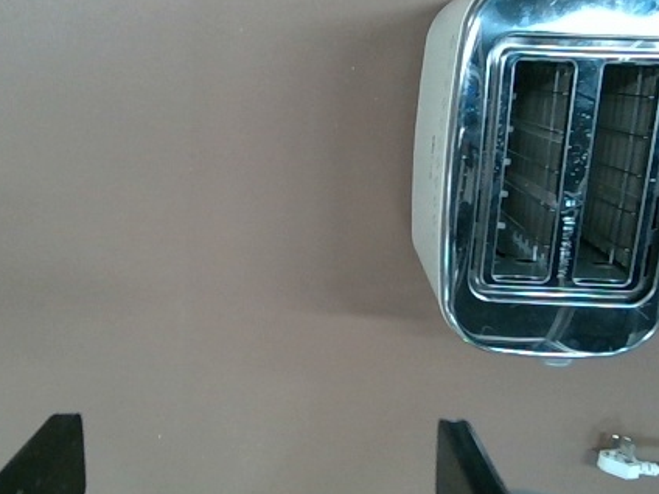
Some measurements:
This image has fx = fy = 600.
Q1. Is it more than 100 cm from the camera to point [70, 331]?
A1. No

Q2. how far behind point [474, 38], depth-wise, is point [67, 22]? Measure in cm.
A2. About 16.8 cm

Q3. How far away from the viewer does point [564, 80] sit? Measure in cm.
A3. About 37.1 cm

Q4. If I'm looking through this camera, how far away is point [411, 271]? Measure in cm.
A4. About 58.6 cm

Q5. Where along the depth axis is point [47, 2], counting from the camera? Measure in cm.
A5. About 51.5 cm

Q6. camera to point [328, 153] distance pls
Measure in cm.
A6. About 55.4 cm

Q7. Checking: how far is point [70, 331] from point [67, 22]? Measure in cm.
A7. About 30.1 cm

